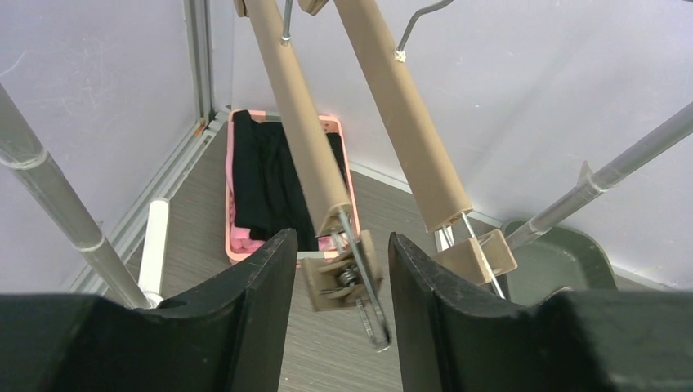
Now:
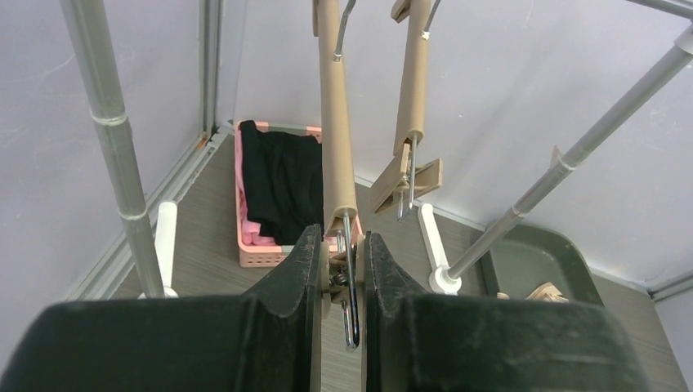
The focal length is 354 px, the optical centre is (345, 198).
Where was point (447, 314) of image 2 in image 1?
on the gripper
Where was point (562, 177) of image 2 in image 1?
[590, 199]
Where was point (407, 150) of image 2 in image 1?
moved
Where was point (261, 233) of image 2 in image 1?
[251, 238]
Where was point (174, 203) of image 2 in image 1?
[165, 201]
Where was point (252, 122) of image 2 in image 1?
[246, 112]
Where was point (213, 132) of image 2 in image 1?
[211, 118]
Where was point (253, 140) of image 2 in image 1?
[246, 135]
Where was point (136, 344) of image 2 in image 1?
on the gripper
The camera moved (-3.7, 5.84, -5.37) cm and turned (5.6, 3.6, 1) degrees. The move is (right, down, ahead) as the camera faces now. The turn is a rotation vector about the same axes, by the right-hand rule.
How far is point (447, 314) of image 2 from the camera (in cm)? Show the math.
Match in image 1: it moves with the camera, so can't triangulate
Estimated depth ~ 3.4 cm
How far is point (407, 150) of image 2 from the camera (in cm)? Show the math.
Match in image 1: it moved, so can't triangulate
Estimated depth ~ 18.9 cm
